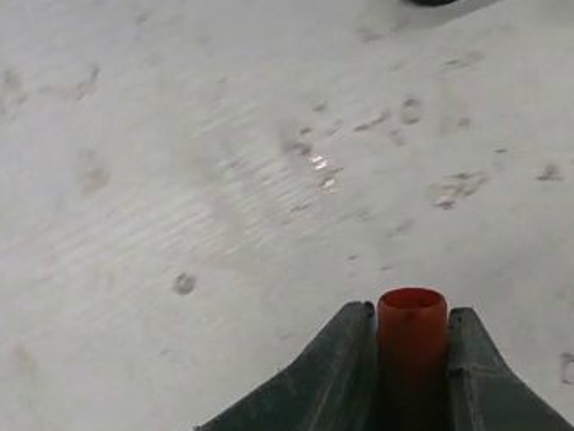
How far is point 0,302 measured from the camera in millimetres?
279

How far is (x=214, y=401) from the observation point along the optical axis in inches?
10.73

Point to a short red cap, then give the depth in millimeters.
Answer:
(414,419), 113 millimeters

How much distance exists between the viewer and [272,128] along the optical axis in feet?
0.904

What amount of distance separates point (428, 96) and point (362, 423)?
0.190 meters

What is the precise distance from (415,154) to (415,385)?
0.169m

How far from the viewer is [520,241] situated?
0.879ft

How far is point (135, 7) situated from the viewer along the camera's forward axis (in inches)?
11.04

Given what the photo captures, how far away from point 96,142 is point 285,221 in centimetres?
6.9

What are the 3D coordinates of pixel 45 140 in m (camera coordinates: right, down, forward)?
(-0.080, -0.025, 0.280)

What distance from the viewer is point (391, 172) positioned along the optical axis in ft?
0.893

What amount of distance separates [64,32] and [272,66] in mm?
71

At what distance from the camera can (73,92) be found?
0.280m

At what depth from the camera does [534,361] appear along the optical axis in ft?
0.871

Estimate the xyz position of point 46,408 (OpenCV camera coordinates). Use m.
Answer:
(-0.079, 0.066, 0.276)
